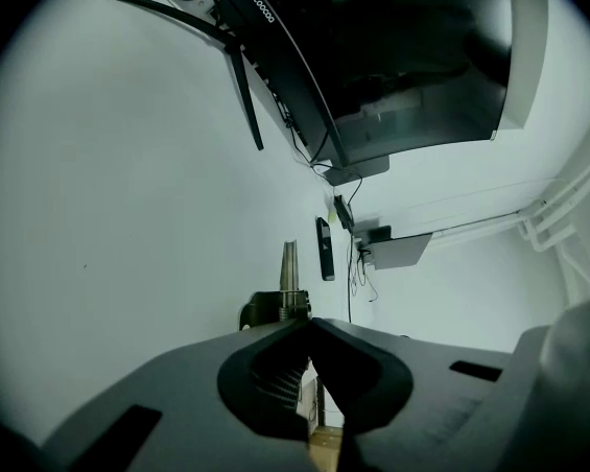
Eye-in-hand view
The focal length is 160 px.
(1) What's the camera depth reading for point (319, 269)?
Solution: It's about 0.353m away.
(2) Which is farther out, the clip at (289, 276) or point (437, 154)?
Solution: My answer is point (437, 154).
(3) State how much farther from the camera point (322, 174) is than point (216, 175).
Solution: 0.401m behind.
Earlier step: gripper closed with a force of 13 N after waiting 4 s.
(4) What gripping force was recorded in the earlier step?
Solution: 13 N
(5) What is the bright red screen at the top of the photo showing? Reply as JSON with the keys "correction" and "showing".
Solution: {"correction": "The screen at the top is black, not bright red.", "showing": "no picture, only faint reflections"}
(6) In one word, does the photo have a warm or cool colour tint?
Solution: Cool
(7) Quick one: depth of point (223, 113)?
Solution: It's 0.173m away.
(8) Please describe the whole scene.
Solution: The view looks past a grey and black gripper toward a pale tabletop, with the scene turned on its side. A small black object with a metal handle sits just beyond the gripper. Farther off are a large monitor, some loose cables, a slim dark device and a pale wall with pipes.
